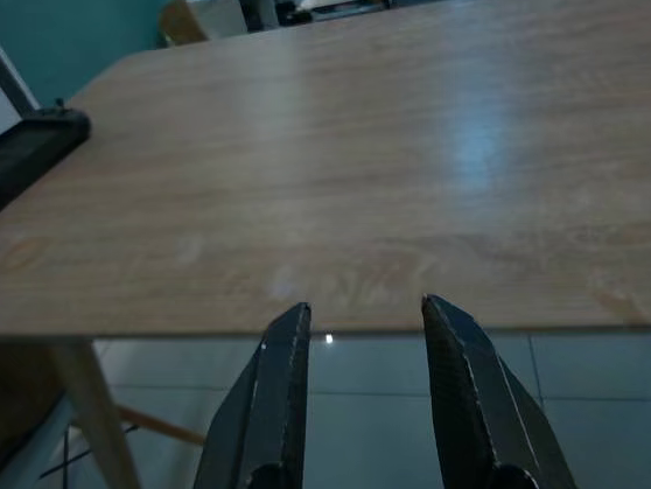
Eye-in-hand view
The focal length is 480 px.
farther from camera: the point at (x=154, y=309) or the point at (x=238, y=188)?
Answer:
The point at (x=238, y=188)
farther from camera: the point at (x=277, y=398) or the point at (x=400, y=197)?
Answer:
The point at (x=400, y=197)
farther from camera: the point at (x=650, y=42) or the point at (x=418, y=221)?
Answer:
The point at (x=650, y=42)
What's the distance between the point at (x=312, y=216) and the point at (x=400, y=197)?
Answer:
6.4 cm
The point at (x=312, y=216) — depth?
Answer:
34.5 cm
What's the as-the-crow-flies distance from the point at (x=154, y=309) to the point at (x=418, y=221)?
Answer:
18.0 cm
